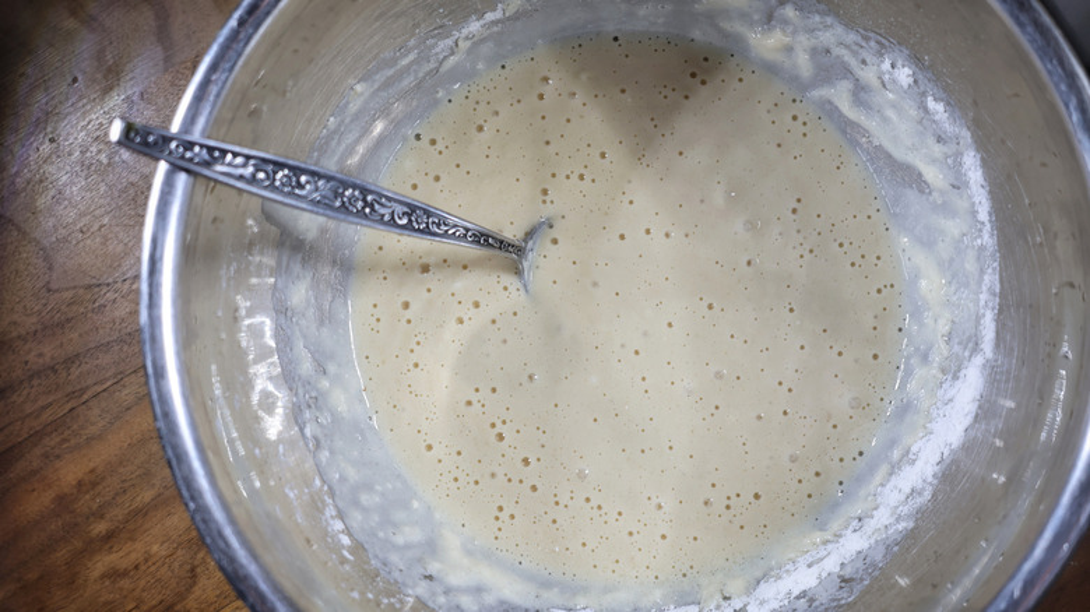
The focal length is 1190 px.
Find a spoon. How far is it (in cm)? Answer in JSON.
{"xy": [320, 190], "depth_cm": 31.5}
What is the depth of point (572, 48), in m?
0.394
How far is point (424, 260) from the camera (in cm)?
39.1
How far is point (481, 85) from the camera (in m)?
0.395
